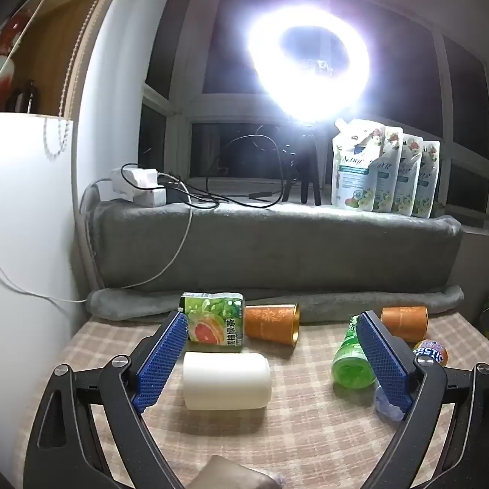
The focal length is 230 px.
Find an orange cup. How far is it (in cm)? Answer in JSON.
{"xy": [269, 322], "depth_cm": 34.4}
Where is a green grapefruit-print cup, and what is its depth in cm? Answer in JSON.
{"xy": [351, 370], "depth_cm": 26.3}
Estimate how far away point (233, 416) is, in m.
0.228
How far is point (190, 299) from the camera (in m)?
0.329
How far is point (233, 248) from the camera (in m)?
0.409
